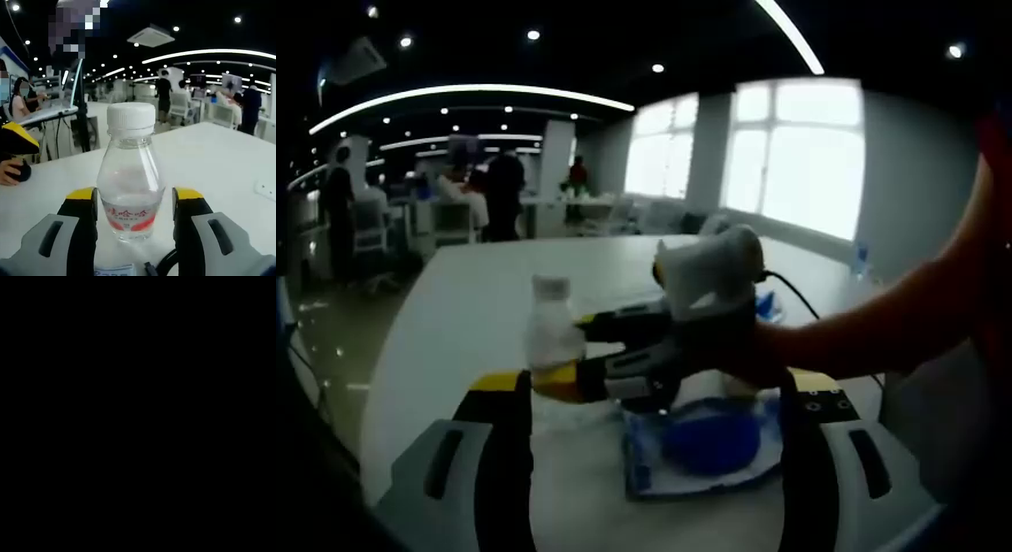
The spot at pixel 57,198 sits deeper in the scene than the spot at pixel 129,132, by 0.11 m.
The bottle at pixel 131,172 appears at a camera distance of 0.08 m.
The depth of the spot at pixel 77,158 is 0.34 m.
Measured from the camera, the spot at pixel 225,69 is 3.47 m away.
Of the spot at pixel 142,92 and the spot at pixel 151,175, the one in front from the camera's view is the spot at pixel 151,175.
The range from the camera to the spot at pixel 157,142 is 0.48 m.
